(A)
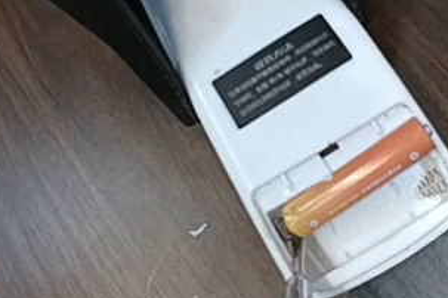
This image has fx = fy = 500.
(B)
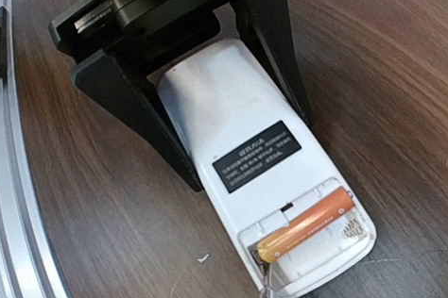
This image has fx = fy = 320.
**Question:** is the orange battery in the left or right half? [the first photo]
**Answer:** Right.

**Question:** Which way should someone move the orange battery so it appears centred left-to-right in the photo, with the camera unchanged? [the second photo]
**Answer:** Left.

